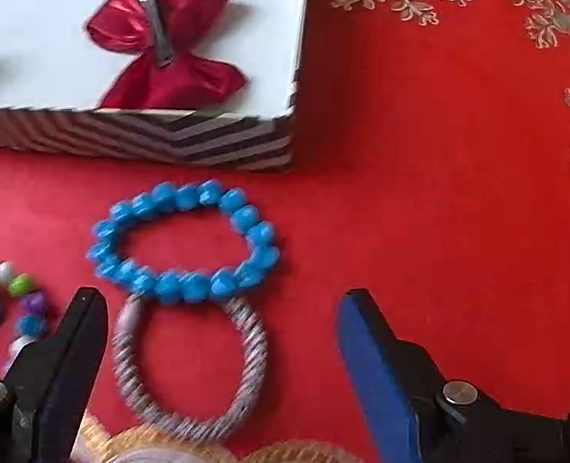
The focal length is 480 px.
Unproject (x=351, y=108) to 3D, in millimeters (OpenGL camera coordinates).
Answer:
(31, 55, -209)

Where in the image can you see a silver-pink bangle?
[190, 365]

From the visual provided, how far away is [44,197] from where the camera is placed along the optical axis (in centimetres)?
19.2

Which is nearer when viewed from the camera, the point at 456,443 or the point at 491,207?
the point at 456,443

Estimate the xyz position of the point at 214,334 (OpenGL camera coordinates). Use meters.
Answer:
(-0.025, -0.037, -0.167)

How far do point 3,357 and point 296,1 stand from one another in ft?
0.740

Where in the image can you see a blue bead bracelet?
(186, 248)

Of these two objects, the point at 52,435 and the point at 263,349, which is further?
the point at 263,349

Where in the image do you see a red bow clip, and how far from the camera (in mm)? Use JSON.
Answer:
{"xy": [166, 47], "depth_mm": 197}

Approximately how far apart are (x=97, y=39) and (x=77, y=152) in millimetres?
77

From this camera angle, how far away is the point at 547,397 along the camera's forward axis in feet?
0.501

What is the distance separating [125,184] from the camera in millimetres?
193

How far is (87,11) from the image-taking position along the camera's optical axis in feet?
0.800

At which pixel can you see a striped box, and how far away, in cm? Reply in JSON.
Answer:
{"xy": [85, 136], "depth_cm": 18.1}

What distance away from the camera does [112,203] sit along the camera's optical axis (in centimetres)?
19.0

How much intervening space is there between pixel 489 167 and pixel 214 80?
12.7 cm

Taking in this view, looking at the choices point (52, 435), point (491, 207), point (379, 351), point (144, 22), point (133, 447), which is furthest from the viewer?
point (144, 22)

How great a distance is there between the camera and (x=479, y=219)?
7.23 inches

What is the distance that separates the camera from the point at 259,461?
0.149 m

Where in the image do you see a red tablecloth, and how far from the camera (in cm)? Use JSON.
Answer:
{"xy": [519, 171], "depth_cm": 19.3}

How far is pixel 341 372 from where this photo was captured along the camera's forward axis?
6.35 inches

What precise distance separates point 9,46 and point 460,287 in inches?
10.71
